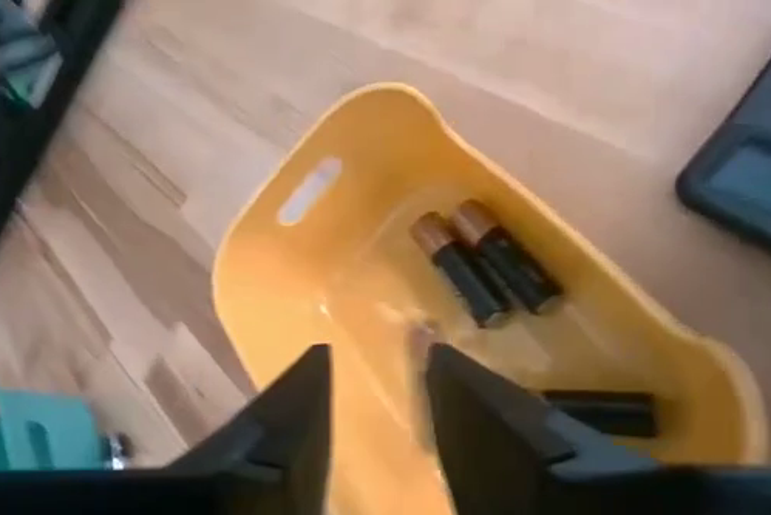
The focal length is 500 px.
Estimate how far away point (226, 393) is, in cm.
25.5
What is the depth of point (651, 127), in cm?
17.6
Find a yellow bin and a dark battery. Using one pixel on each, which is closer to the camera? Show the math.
Yellow bin: at (326, 279), depth ≈ 22.9 cm
Dark battery: at (481, 294), depth ≈ 18.2 cm
Comparison: 18.2 < 22.9
Closer to the camera: dark battery
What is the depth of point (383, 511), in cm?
16.1
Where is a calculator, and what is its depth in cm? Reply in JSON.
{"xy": [750, 183], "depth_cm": 12.7}
